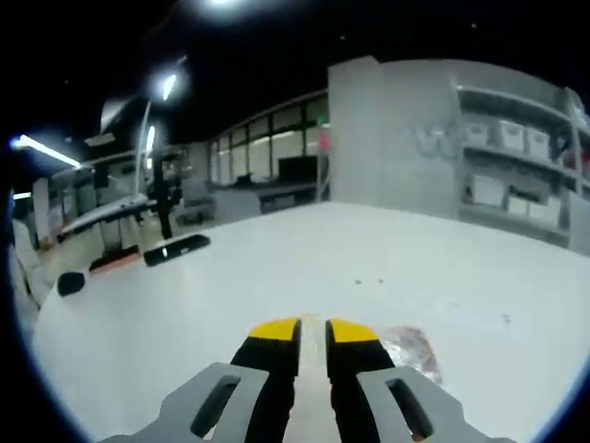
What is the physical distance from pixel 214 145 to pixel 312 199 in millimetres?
3959

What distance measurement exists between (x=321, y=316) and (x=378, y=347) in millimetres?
144

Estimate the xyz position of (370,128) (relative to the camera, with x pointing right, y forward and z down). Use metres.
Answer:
(0.786, 2.142, -1.270)

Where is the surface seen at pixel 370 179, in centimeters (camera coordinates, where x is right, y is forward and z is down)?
(78.8, 232.8, -63.2)

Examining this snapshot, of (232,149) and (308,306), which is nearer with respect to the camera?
(308,306)

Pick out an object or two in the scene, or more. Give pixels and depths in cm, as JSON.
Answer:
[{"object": "bag", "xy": [410, 349], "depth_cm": 13.8}]

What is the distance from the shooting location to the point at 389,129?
2.036 meters

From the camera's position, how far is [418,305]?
208 millimetres

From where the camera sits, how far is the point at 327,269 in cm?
31.9

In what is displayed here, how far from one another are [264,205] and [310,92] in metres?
2.634

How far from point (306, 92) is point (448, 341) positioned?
13.371 ft

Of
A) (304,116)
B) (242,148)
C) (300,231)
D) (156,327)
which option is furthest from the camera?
(242,148)

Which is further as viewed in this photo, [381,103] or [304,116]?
[304,116]

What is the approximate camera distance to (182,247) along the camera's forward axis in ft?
1.250

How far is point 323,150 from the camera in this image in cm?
245.1

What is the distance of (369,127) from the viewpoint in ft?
7.045

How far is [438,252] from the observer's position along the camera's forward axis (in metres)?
0.361

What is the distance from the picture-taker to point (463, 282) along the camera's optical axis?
0.236m
